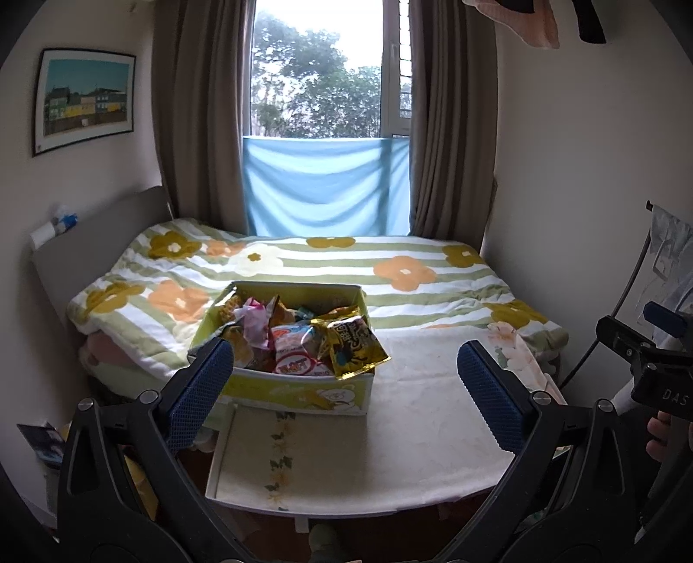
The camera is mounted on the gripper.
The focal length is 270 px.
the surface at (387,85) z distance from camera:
1387 mm
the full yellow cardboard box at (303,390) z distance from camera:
369 mm
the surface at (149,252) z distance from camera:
1103 mm
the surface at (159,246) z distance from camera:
1170 mm
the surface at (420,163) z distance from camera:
1446 mm
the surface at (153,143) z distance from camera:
1275 mm
